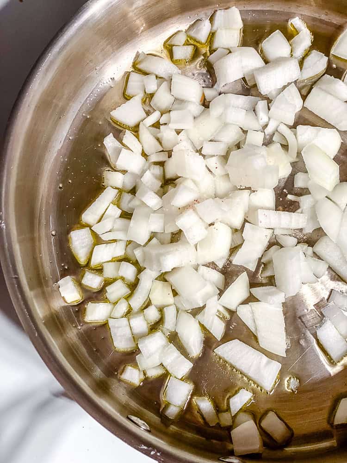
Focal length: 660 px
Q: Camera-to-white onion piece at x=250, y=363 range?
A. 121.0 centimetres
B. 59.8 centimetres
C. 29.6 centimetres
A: C
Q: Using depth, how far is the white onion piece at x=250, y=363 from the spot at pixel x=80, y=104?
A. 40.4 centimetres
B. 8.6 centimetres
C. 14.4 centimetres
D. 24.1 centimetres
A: C
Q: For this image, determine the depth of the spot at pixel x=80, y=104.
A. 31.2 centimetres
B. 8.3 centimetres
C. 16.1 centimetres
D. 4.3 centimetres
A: A
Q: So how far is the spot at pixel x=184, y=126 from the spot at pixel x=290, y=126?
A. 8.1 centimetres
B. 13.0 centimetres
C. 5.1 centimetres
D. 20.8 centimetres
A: C
